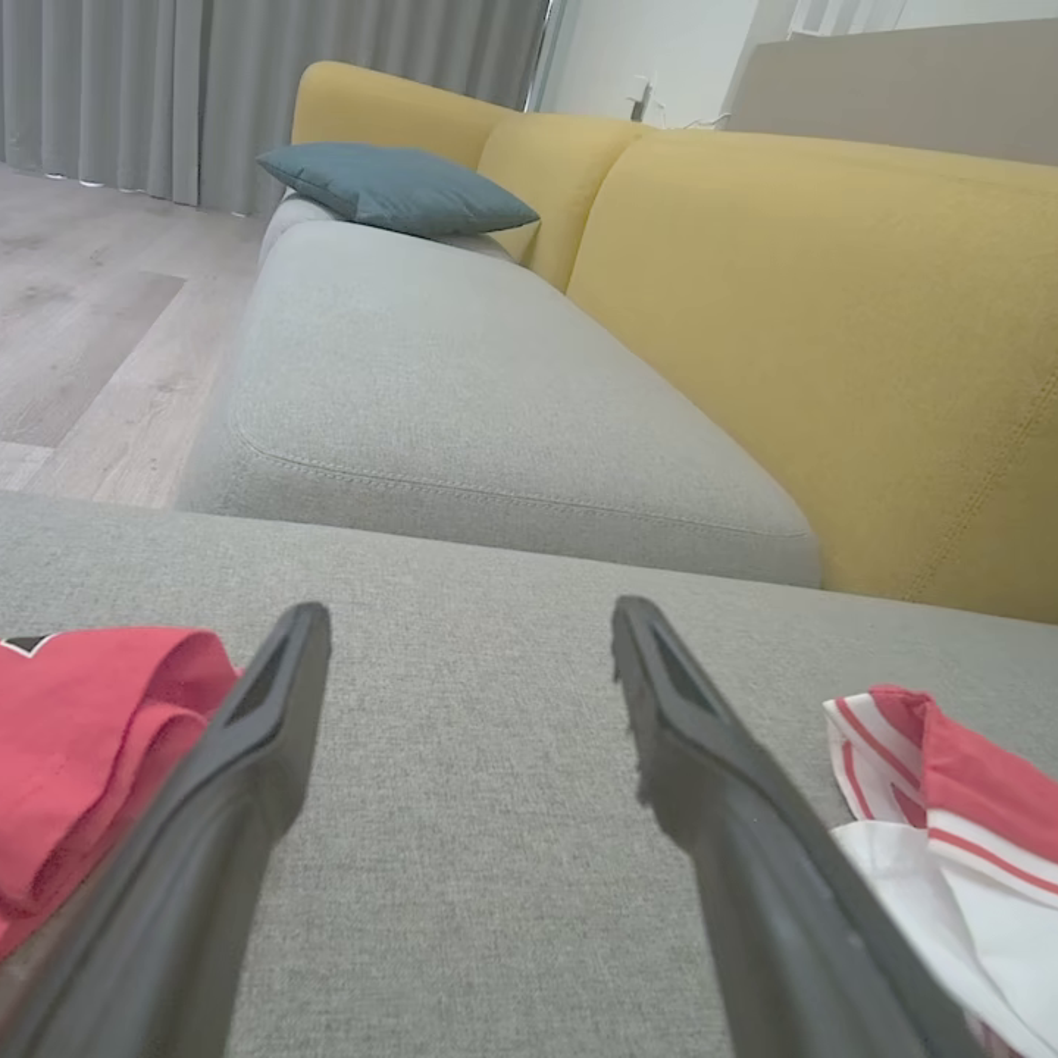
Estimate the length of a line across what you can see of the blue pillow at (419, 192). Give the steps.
True span ≈ 65.5 cm
Endpoints: (259, 157), (536, 219)
Span in the image = sqrt((536 - 259)^2 + (219 - 157)^2) = 284 px
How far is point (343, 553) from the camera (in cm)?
36.0
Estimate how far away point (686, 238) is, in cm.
106.8
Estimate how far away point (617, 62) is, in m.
2.26
